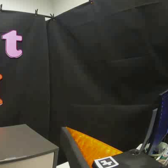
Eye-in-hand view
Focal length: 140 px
Question: the grey cabinet near (23, 155) or pixel (3, 46) nearer to camera
Answer: the grey cabinet near (23, 155)

Question: pixel (18, 144) or pixel (55, 137) nearer to camera
Answer: pixel (18, 144)

Question: pixel (17, 135) or pixel (1, 12) nearer to camera
Answer: pixel (17, 135)

